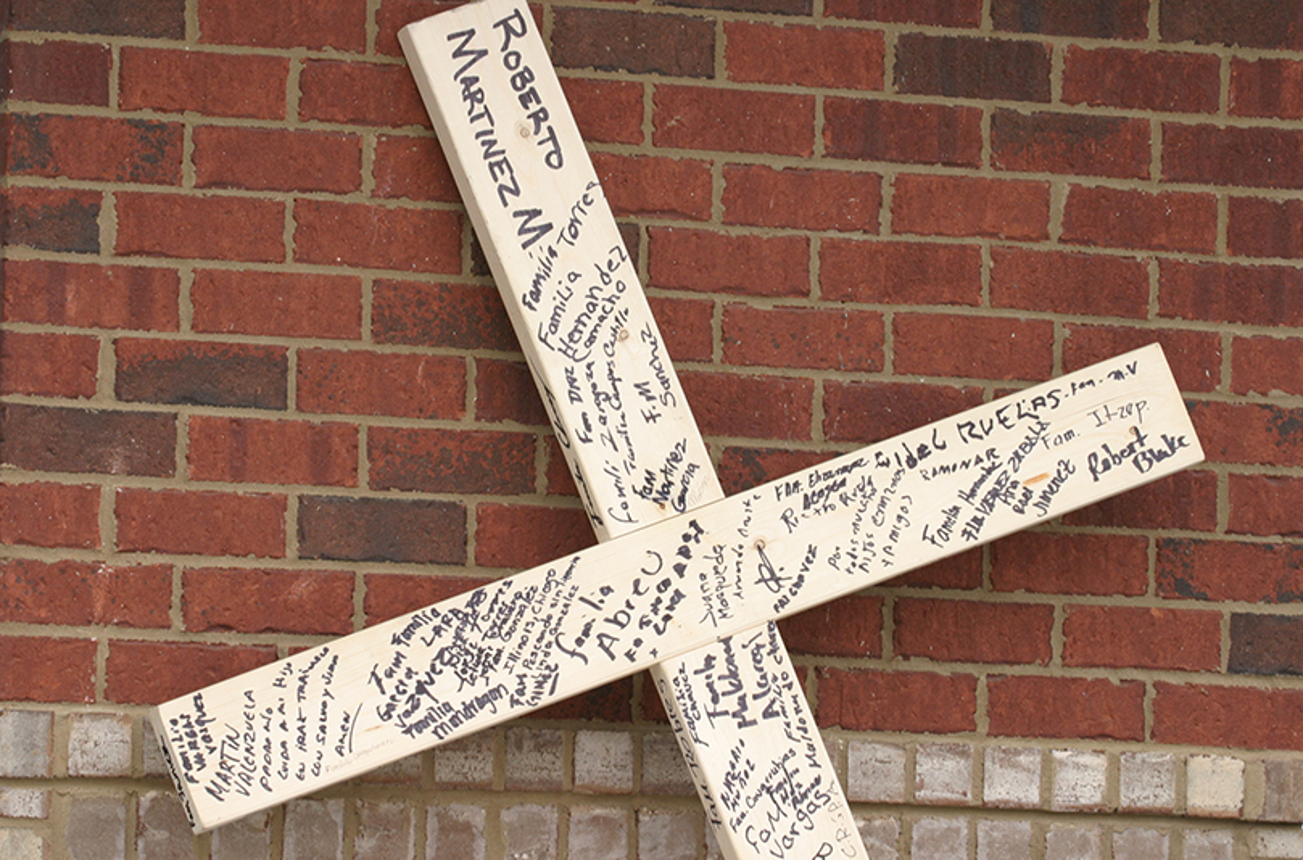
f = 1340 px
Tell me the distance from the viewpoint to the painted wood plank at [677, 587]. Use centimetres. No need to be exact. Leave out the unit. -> 143
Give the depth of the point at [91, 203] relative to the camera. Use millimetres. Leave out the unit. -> 1544
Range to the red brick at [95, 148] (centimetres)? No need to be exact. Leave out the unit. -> 154
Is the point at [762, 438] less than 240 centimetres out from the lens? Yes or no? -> Yes
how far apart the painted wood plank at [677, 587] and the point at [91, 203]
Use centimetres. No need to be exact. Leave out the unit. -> 81
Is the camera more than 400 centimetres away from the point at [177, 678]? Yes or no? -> No
